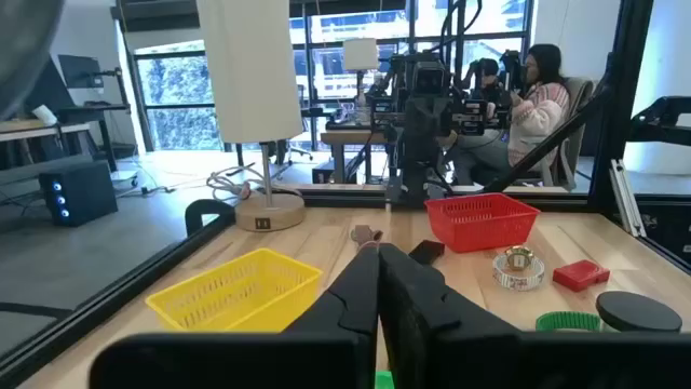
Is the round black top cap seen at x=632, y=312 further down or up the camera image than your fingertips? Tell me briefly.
The round black top cap seen at x=632, y=312 is further down in the camera image.
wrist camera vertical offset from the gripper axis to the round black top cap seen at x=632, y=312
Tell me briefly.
Go 99 mm down.
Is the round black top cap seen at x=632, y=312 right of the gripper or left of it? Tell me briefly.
Confirmed: right.
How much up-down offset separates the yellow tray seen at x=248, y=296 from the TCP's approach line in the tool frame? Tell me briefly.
Move 212 mm down.
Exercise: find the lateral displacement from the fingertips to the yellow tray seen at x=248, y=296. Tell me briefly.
Maybe 136 mm to the left.
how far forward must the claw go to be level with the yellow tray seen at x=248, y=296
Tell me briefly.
Something like 275 mm.
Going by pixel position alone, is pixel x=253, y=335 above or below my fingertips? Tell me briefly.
In the picture, pixel x=253, y=335 is below the fingertips.
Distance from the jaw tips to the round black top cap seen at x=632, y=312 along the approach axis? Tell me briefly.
That'd be 100 mm.
